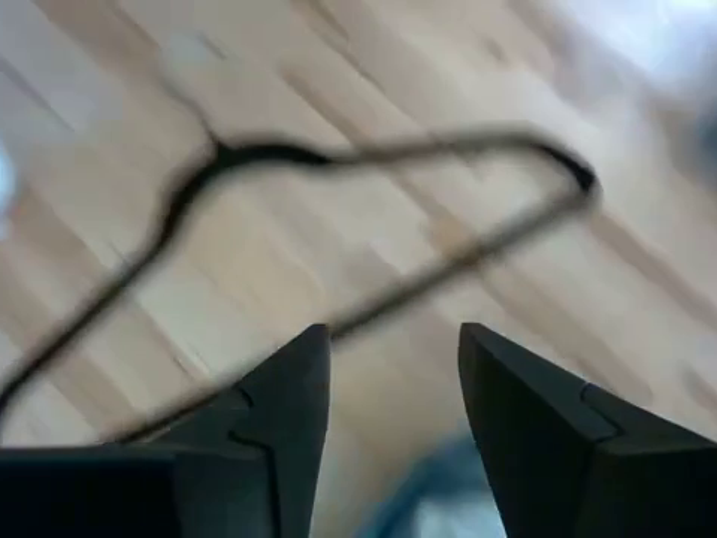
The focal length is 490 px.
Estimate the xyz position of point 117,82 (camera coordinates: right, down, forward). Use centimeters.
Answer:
(-17.2, -13.3, 34.4)

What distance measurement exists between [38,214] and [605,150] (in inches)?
15.36

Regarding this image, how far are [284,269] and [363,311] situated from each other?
0.058 metres

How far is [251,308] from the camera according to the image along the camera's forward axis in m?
0.312

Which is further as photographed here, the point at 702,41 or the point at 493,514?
the point at 702,41

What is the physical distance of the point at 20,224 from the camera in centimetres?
32.4

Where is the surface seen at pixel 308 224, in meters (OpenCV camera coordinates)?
(-0.033, -0.029, 0.323)

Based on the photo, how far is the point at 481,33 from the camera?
0.351m

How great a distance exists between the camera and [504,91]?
0.342 meters

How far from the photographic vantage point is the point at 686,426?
0.298 m

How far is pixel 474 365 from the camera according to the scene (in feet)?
0.317

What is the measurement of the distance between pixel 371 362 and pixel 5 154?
290mm

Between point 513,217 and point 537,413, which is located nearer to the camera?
point 537,413

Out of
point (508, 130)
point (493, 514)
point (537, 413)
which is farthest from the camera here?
point (508, 130)

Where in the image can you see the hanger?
(280, 153)

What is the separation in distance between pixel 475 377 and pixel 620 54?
1.144 ft

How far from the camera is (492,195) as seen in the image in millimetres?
327

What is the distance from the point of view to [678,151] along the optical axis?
333 millimetres
